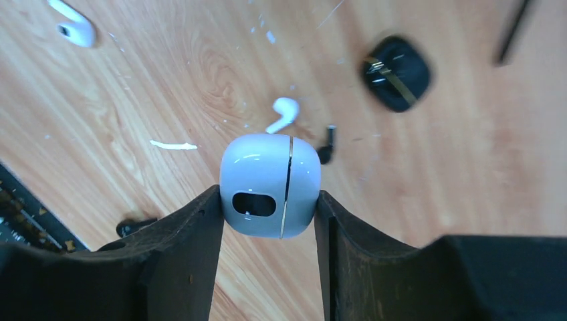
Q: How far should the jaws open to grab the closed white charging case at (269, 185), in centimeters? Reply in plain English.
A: Edge to edge, the closed white charging case at (269, 185) spans 4.2 cm.
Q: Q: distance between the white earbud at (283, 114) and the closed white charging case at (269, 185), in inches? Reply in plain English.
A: The closed white charging case at (269, 185) lies at a distance from the white earbud at (283, 114) of about 4.2 in.
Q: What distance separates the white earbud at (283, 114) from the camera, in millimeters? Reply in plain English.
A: The z-distance from the camera to the white earbud at (283, 114) is 213 mm.
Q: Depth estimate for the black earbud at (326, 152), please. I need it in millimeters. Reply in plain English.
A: The camera sees the black earbud at (326, 152) at a depth of 235 mm.
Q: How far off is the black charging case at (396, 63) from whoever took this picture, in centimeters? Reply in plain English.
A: In camera coordinates, the black charging case at (396, 63) has a depth of 20.0 cm.
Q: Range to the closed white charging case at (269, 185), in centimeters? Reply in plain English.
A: Measured from the camera, the closed white charging case at (269, 185) is 11.5 cm away.
